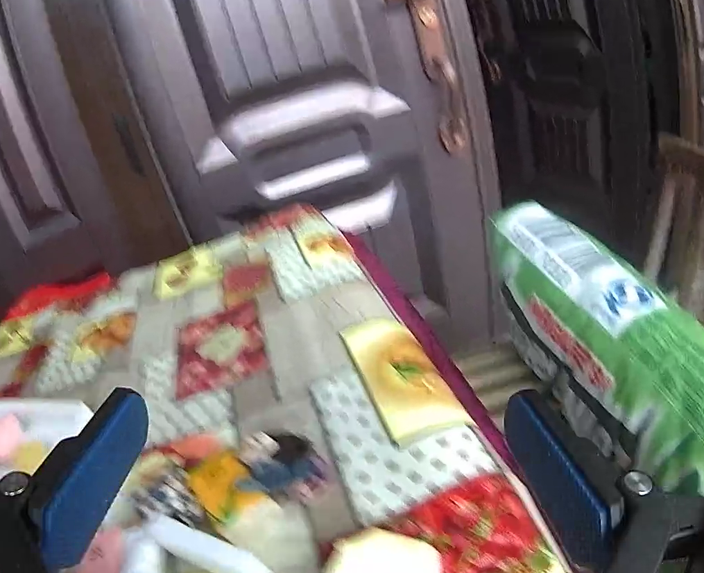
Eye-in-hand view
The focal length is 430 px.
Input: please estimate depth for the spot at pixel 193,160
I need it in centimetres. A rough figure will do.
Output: Estimated at 91 centimetres.
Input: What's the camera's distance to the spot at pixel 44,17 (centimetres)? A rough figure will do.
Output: Roughly 62 centimetres.
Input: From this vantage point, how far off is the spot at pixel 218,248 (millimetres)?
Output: Roughly 751 millimetres from the viewpoint.
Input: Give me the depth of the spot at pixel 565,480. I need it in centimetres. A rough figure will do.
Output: Around 8 centimetres.
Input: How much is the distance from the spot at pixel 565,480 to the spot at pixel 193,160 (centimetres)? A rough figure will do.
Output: 99 centimetres or so.
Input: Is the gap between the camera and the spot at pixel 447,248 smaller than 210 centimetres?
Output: yes
